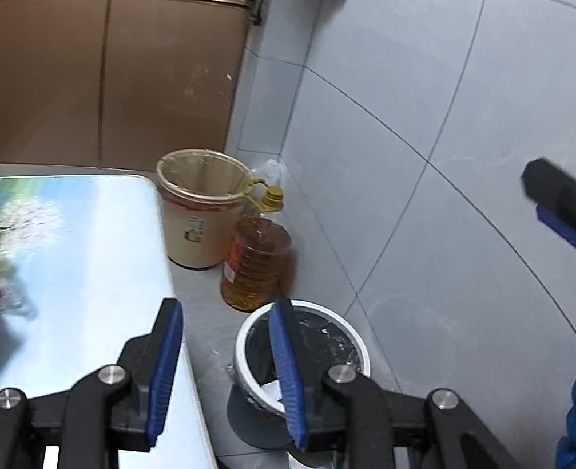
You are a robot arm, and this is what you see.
estimated 3D distance, the spot at pixel (498, 297) to the spot at pixel (6, 125) - 1410 mm.
viewer distance to the spot at pixel (254, 118) - 1004 mm.
estimated 3D distance, the spot at pixel (254, 118) to the spot at pixel (281, 181) - 214 mm.
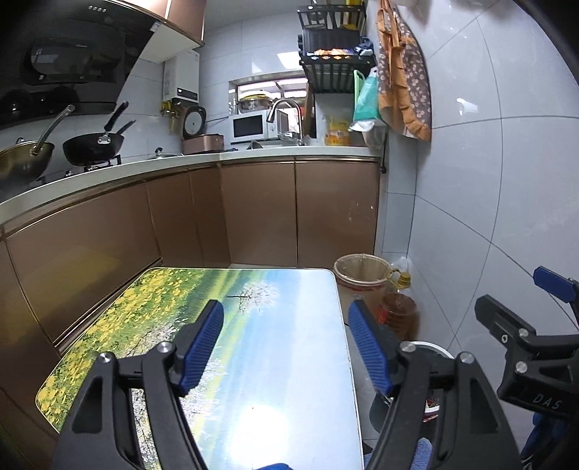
estimated 3D distance, the spot at pixel (446, 240) to the spot at pixel (431, 193) - 212 mm.
viewer distance to the spot at pixel (165, 119) - 1304 mm.
estimated 3D distance, the spot at pixel (185, 231) to the spot at pixel (244, 191) - 435 mm.
